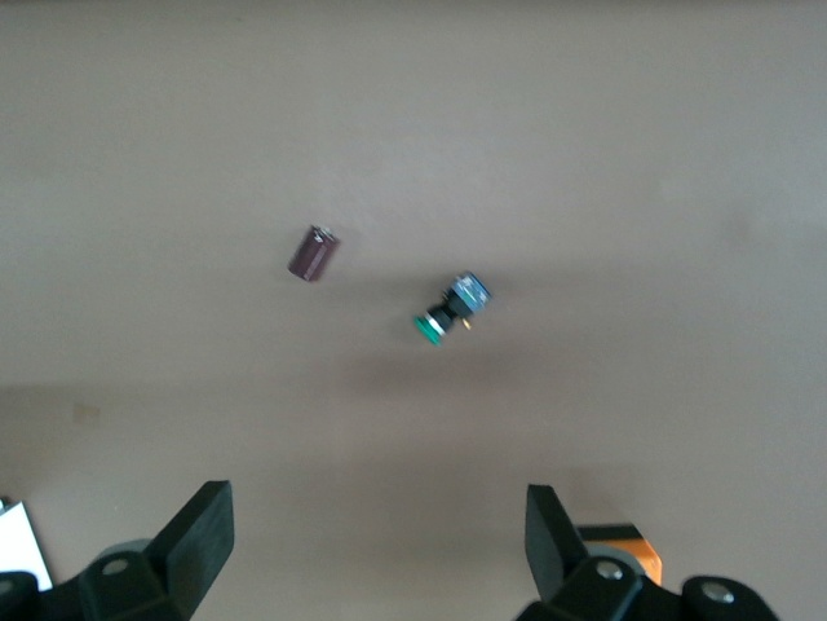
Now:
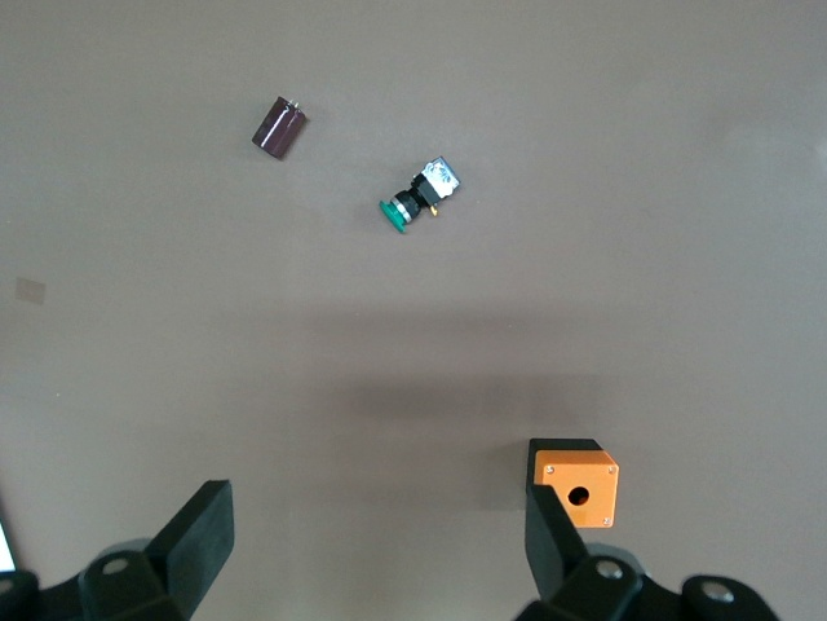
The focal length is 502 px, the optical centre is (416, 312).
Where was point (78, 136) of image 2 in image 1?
[123, 271]
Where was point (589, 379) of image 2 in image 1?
[626, 468]
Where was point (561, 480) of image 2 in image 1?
hidden
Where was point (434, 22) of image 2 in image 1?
[457, 143]
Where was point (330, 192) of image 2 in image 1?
[364, 308]
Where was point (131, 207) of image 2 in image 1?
[175, 333]
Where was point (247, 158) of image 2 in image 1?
[281, 282]
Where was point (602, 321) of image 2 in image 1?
[636, 413]
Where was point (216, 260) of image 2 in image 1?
[258, 378]
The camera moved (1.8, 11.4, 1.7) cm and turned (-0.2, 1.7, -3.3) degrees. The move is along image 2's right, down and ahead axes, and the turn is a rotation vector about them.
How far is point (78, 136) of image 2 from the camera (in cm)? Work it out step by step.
Same point in image 1: (123, 271)
Lens distortion: small
With the camera's turn undone = (123, 271) rotated by (0.2, -1.7, 3.3) degrees = (106, 251)
Disparity in y = 251 − 136 = 115 px
Pixels from centre = 251 − 312 = -61 px
Depth = (focal length × move down − pixels from centre × move ahead) / disparity = (502 × 11.4 − (-61) × 1.7) / 115 = (5722.8 − (-103.7)) / 115 = 5826.5 / 115 = 50.7 cm
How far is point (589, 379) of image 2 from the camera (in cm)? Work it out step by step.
Same point in image 1: (626, 468)
Lens distortion: small
With the camera's turn undone = (626, 468) rotated by (0.2, -1.7, 3.3) degrees = (599, 476)
Disparity in y = 476 − 379 = 97 px
Pixels from centre = 476 − 312 = 164 px
Depth = (focal length × move down − pixels from centre × move ahead) / disparity = (502 × 11.4 − 164 × 1.7) / 97 = (5722.8 − 278.8) / 97 = 5444 / 97 = 56.1 cm
